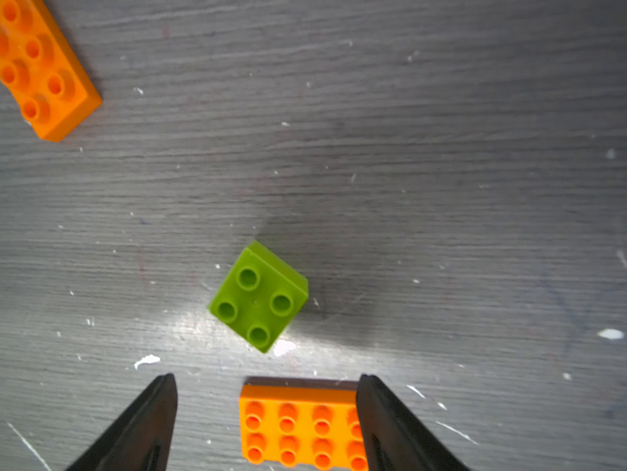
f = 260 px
gripper translation to the lime green square brick seen at (263,293):
Left: 0.01 m, then up: 0.02 m, then forward: 0.02 m
the orange oblong base brick seen at (17,33) horizontal offset from tool tip:
Left: 0.11 m
jaw tips to the orange oblong base brick seen at (17,33) forward along the approach axis:
0.07 m
wrist-cam vertical offset from the gripper axis to the orange oblong base brick seen at (17,33):
Up: 0.11 m
